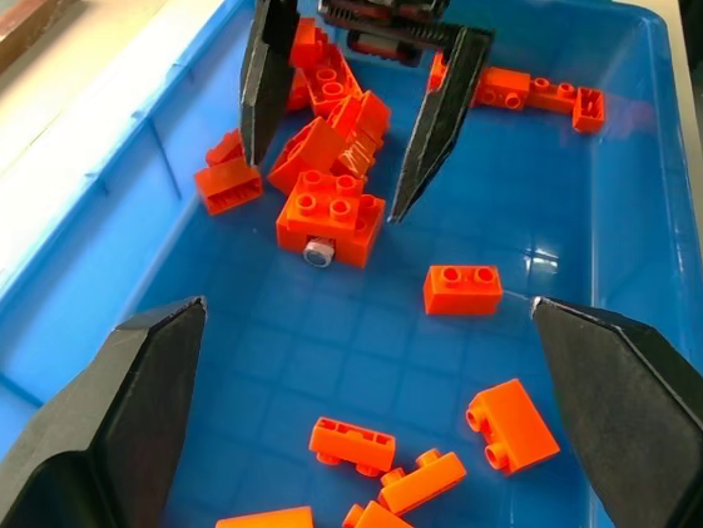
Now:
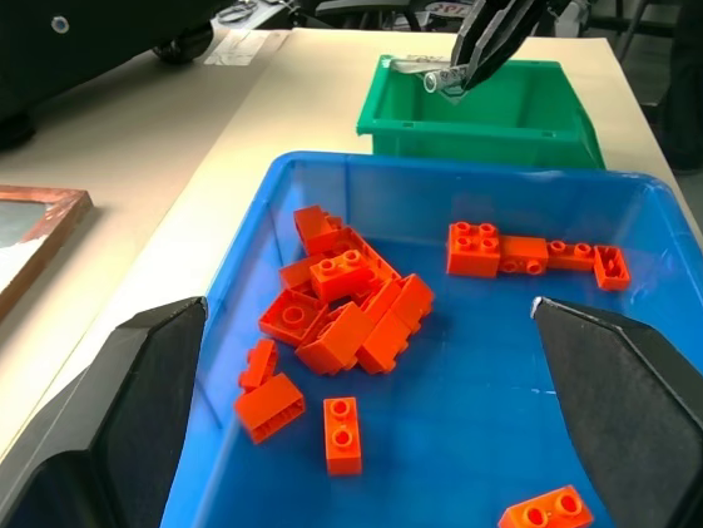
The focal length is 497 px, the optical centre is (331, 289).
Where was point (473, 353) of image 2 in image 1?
hidden
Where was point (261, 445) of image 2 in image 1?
[215, 219]
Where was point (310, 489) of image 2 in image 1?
[256, 258]
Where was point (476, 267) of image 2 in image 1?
hidden
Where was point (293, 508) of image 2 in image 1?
[238, 271]
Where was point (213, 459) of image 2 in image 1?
[170, 222]
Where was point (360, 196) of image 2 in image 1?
hidden
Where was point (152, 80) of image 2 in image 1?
out of view
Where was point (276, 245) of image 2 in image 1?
hidden
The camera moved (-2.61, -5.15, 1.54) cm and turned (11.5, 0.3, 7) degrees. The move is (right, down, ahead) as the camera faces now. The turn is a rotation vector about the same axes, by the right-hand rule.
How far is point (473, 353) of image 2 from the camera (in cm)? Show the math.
Same point in image 1: hidden, so can't triangulate
Depth by eye ≈ 26.3 cm
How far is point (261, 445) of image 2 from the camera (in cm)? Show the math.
Same point in image 1: (215, 219)
Lens distortion: small
Without the rotation = (215, 219) rotated by (-11.5, -0.3, -7) degrees = (211, 334)
Parallax in y = 334 − 445 = -111 px
Pixels from centre = 334 − 289 = 45 px
Depth = (focal length × move down − pixels from centre × move ahead) / parallax = (497 × (-5.15) − 45 × 1.54) / (-111) = (-2559.55 − 69.3) / (-111) = -2628.85 / (-111) = 23.7 cm
